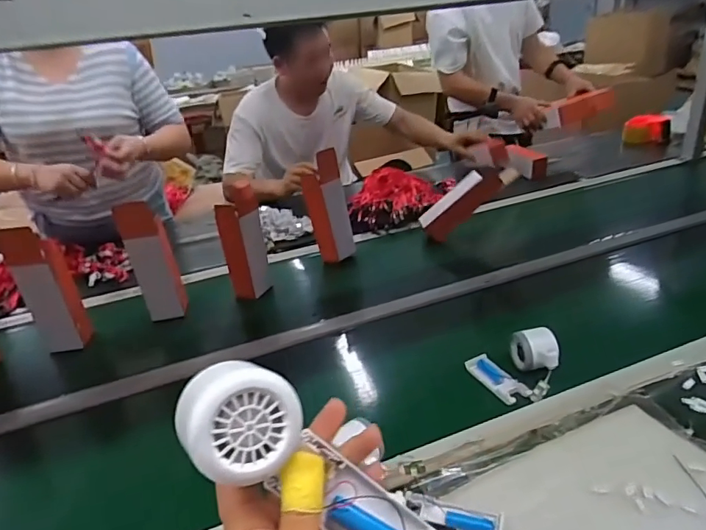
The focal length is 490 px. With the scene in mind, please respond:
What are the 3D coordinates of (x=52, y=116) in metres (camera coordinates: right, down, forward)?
(-0.716, -0.354, 1.217)

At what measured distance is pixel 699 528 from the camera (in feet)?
1.49

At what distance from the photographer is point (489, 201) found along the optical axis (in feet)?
4.88

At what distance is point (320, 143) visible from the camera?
1.69 meters

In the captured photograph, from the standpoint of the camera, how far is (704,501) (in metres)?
0.48

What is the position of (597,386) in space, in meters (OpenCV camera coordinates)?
(0.332, 0.165, 0.640)

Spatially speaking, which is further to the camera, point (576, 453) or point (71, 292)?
point (71, 292)

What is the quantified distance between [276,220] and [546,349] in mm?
814

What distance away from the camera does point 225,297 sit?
3.633ft

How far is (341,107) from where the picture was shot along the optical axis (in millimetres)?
1695

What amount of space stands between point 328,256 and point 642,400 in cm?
67.2

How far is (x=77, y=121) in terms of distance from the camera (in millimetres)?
1243

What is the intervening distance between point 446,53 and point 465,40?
6.9 cm

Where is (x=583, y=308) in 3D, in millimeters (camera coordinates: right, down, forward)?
(886, 165, 1818)

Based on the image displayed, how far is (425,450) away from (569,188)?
3.541 feet

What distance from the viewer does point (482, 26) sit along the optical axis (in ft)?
5.28

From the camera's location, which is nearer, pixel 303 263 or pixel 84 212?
pixel 303 263

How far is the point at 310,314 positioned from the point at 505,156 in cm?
72.6

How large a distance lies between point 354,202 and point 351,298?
0.32 m

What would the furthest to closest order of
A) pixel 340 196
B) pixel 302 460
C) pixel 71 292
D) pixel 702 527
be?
1. pixel 340 196
2. pixel 71 292
3. pixel 702 527
4. pixel 302 460

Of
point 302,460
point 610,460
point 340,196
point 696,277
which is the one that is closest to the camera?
point 302,460

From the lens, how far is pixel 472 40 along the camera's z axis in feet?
5.42

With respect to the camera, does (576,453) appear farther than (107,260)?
No
